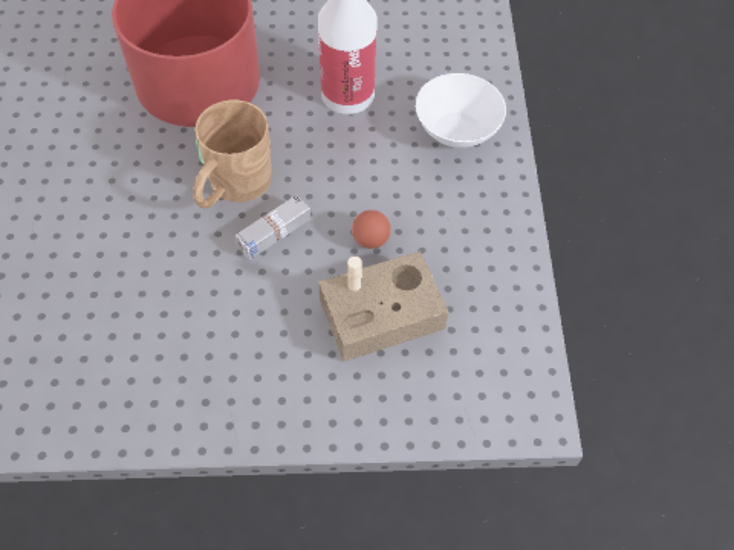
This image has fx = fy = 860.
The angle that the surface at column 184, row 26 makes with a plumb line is 1 deg.
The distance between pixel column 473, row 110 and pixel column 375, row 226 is 23.1 cm.
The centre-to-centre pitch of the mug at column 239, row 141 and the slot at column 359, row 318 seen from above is 24.7 cm.
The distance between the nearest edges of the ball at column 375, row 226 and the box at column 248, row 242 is 5.1 cm.
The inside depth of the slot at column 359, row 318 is 0.6 cm.
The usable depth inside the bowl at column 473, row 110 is 4.0 cm.
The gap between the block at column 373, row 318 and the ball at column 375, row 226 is 3.2 cm.
